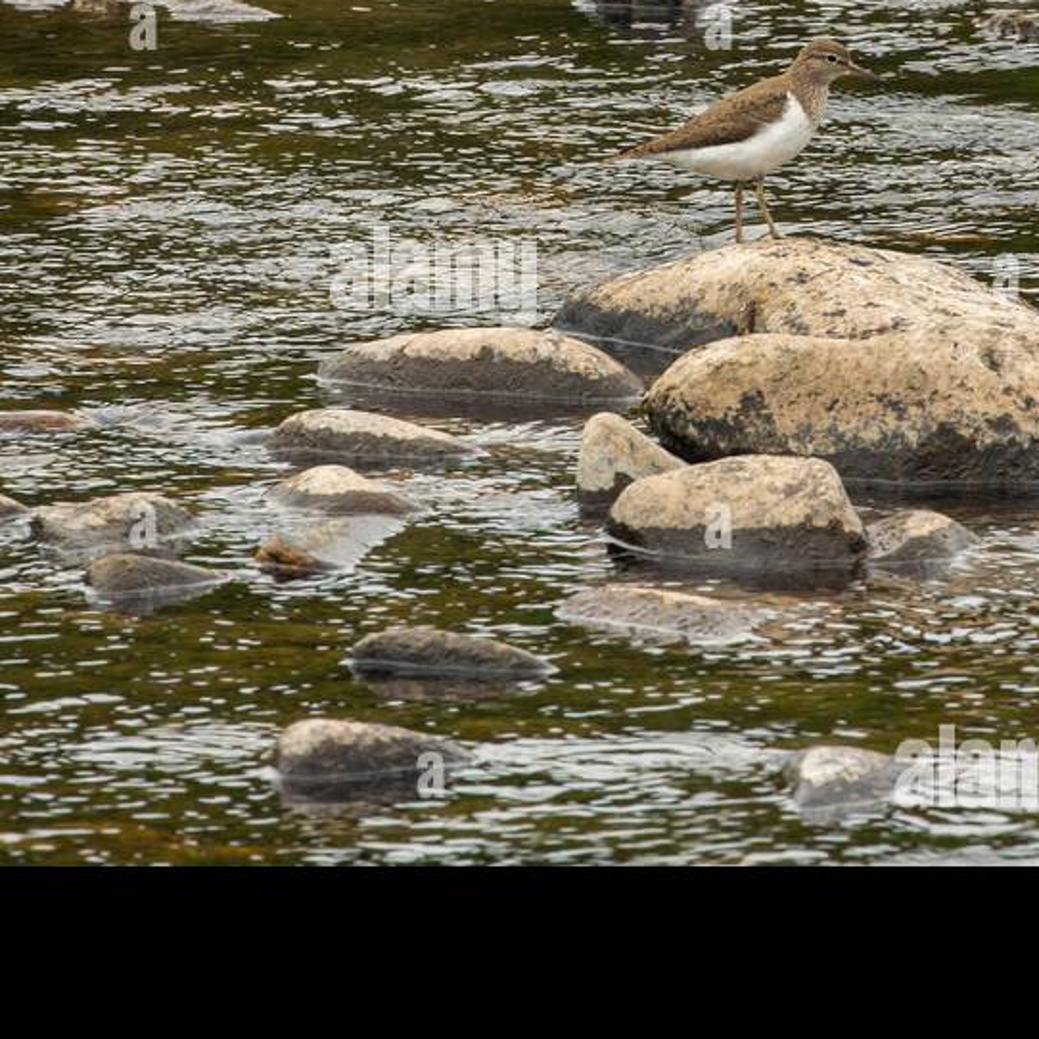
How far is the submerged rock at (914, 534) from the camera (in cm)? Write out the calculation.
Endpoints: (865, 539), (974, 535)
Real size ≈ 38.0 cm
Apparent size = √((974 - 865)² + (539 - 535)²) = 109 px
Focal length ≈ 3450 px
Distance from the camera = focal length · real size / apparent size = 3450 · 38.0 / 109 = 1202.8 cm
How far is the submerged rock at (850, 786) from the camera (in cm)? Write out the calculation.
Endpoints: (781, 772), (903, 772)
Real size ≈ 34.8 cm
Apparent size = 903 - 781 = 122 px
Distance from the camera = focal length · real size / apparent size = 3450 · 34.8 / 122 = 984.1 cm
